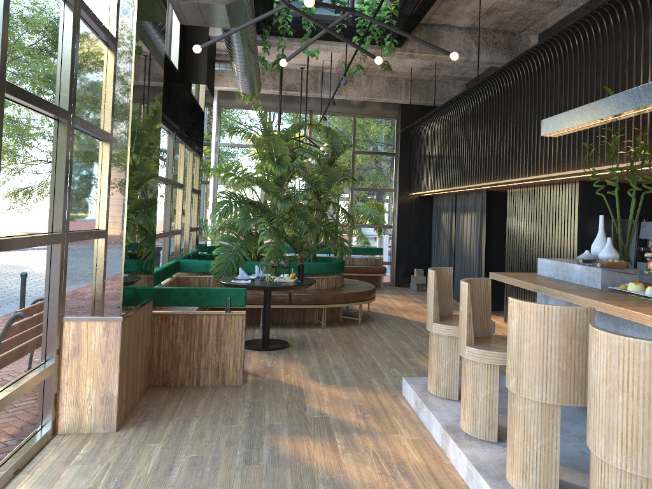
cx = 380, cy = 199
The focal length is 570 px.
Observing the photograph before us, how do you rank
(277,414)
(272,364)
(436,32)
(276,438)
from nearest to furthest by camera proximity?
1. (276,438)
2. (277,414)
3. (272,364)
4. (436,32)

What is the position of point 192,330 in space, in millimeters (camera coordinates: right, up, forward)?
(-1623, -1135, 4904)

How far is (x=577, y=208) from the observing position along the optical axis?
660 centimetres

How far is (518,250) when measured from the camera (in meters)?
8.12

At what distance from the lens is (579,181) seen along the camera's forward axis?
6.59 m

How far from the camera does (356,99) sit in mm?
11909

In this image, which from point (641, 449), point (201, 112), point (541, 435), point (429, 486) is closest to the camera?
point (641, 449)

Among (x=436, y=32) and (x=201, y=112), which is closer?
(x=201, y=112)

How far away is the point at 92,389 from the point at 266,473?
141cm

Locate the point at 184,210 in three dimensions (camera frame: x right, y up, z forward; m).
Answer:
(-2.68, -0.15, 7.78)

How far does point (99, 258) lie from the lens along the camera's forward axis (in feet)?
12.6

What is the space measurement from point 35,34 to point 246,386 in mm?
3180

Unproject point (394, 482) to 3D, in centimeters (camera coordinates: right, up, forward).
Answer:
(9, -163, 325)

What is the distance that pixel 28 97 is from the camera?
315cm

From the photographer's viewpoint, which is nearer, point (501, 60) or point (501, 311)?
point (501, 60)

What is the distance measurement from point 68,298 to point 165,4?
102 inches

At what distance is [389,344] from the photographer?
22.1 ft

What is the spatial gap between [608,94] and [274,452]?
4.10 meters

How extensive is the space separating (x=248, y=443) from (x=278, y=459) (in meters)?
0.33

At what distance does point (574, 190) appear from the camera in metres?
6.67

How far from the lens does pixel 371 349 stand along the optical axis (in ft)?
21.2

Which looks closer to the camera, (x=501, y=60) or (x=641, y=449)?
(x=641, y=449)

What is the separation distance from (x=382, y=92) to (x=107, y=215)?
8.48 metres
